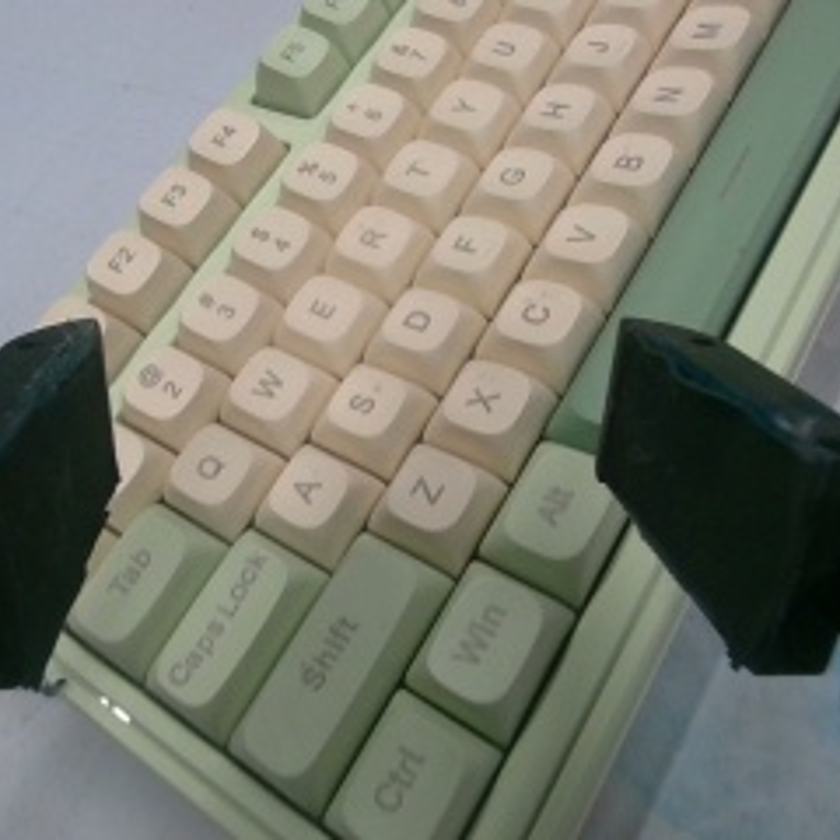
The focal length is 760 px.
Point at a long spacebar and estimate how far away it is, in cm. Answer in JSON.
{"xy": [701, 260], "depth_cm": 13.0}
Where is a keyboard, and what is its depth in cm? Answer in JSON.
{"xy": [484, 176], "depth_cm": 15.3}
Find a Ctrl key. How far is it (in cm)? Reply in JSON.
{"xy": [414, 789], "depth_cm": 10.5}
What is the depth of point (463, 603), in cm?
11.5
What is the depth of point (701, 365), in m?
0.09
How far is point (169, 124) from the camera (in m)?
0.25
